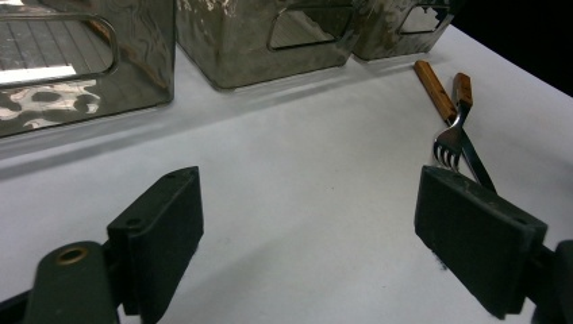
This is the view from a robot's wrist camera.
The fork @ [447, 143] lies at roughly 0.25 m from the camera.
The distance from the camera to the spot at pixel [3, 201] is 0.13 m.
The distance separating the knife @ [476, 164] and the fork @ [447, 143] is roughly 0.03 m.
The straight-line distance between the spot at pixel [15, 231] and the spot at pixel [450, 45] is 0.52 m.
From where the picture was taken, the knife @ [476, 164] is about 0.24 m away.
